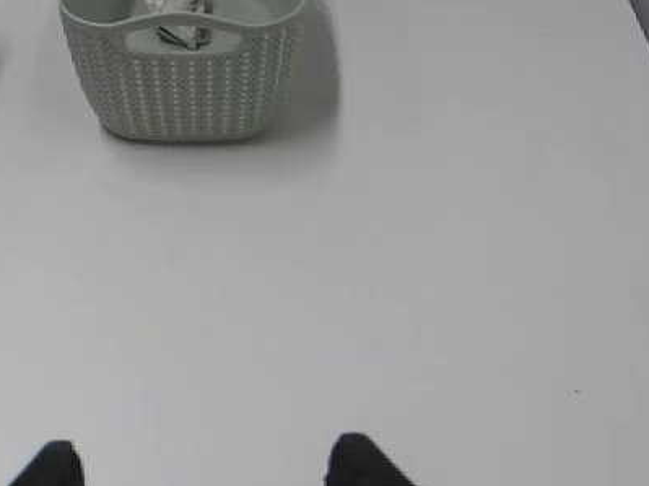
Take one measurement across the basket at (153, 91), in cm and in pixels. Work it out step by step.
Real size ≈ 13.1 cm
Edges: (74, 58), (293, 58)
Size in the image = 293 - 74 = 219 px
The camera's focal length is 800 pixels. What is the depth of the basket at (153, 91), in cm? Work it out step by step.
Distance from the camera = focal length * real size / size in the image = 800 * 13.1 / 219 = 47.9 cm
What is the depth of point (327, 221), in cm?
47.3
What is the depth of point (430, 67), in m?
0.562
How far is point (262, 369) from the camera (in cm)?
40.9
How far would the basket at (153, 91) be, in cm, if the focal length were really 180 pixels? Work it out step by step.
Distance from the camera = focal length * real size / size in the image = 180 * 13.1 / 219 = 10.8 cm
